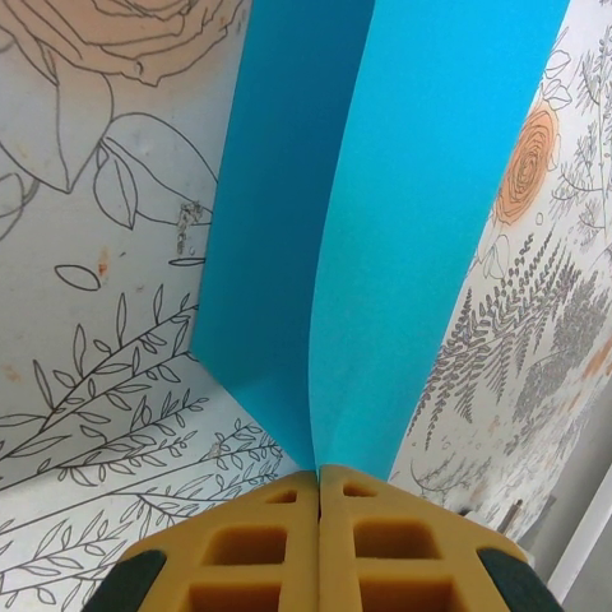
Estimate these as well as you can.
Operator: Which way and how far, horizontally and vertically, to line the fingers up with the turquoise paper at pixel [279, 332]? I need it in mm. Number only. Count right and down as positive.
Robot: -7, -32
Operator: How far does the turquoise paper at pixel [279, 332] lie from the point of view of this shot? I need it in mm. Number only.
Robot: 83
